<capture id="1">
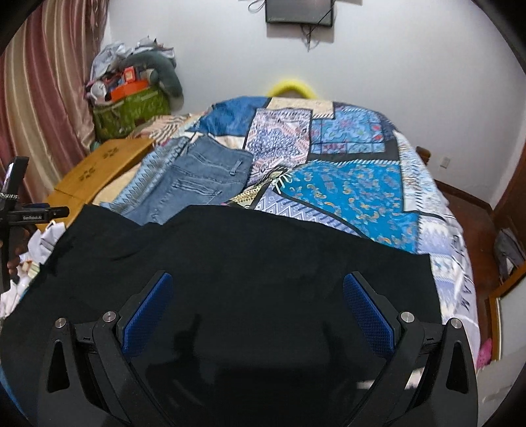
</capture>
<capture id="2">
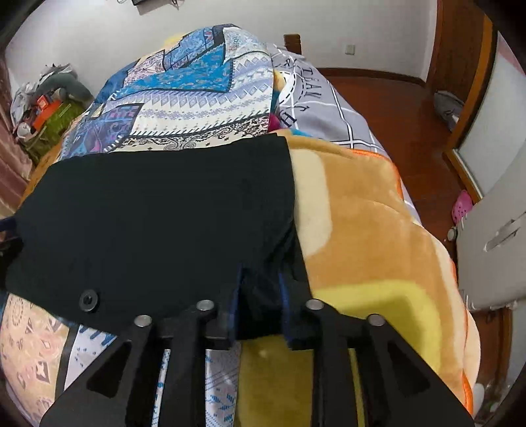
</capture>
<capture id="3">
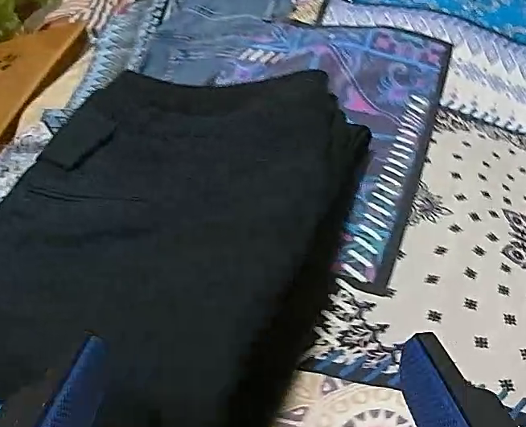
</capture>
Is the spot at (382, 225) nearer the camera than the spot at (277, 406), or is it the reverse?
The closer one is the spot at (277, 406).
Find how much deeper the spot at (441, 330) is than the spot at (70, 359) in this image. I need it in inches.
by 4.1 in
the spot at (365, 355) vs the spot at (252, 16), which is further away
It would be the spot at (252, 16).
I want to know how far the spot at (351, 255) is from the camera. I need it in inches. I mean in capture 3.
Estimated at 9.5 in.
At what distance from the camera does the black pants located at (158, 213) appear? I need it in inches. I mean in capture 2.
5.7 in, roughly.
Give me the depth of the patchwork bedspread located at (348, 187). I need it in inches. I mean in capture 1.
It's about 11.5 in away.
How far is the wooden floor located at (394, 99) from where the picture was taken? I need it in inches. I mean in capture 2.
Depth: 41.1 in.
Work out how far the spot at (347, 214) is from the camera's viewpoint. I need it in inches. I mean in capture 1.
It's 10.1 in away.
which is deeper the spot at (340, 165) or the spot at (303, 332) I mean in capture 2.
The spot at (340, 165) is deeper.
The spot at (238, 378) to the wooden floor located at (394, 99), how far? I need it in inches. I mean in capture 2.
67.1 in or so.
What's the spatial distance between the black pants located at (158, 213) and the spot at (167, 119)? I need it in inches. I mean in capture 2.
Looks like 7.7 in.
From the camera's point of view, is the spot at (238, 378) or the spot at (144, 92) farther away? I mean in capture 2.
The spot at (144, 92), it's more distant.
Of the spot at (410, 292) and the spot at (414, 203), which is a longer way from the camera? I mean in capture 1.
That's the spot at (414, 203).
